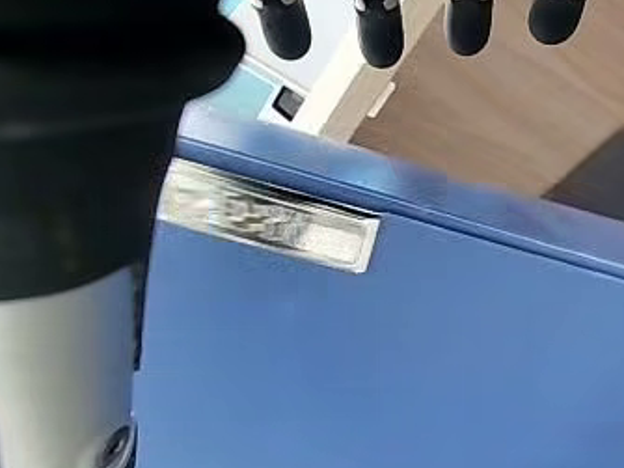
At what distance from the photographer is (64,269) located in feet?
0.220

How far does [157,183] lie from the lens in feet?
0.234

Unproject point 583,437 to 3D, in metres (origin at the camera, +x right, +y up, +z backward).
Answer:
(0.062, -0.046, -0.134)

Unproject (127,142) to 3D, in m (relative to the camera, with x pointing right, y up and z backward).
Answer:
(-0.019, 0.010, -0.063)

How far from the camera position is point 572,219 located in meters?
0.128

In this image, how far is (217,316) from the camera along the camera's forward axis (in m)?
0.128

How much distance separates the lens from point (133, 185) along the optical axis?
0.067 metres

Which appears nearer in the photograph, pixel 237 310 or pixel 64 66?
pixel 64 66

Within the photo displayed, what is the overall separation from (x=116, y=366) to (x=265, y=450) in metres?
0.072

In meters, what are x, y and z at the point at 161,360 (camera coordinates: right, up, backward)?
(-0.033, -0.027, -0.134)

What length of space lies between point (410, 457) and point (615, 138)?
0.693 meters

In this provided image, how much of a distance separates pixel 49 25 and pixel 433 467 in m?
0.126

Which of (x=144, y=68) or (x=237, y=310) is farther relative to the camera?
(x=237, y=310)

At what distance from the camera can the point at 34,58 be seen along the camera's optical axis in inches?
2.02

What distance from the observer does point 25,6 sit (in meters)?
0.050

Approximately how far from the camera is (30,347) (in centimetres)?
7.1

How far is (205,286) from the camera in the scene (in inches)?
4.92

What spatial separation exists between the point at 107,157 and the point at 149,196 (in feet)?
0.033

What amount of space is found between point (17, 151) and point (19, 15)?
1.3cm
